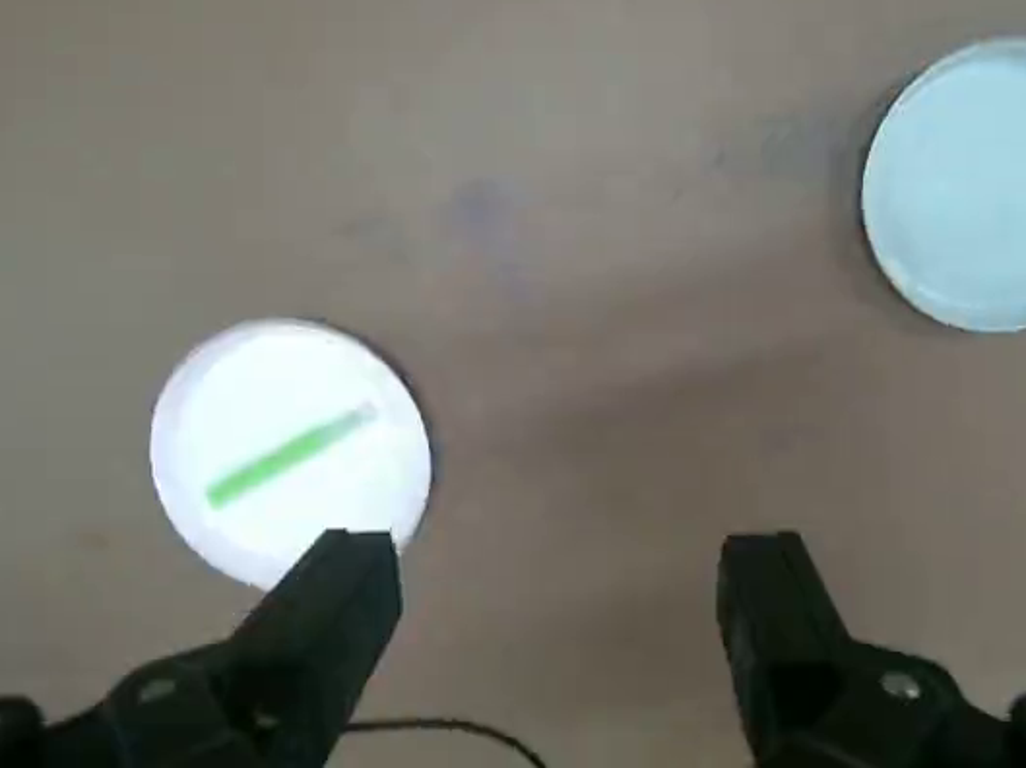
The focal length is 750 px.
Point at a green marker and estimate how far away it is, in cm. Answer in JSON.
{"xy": [288, 452], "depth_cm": 50.4}
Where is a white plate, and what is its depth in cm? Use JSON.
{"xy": [206, 522], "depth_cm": 50.8}
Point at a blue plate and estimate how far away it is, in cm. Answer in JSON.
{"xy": [1007, 185], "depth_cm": 49.0}
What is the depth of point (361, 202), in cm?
48.9
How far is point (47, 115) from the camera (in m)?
0.478
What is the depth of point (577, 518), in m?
0.518
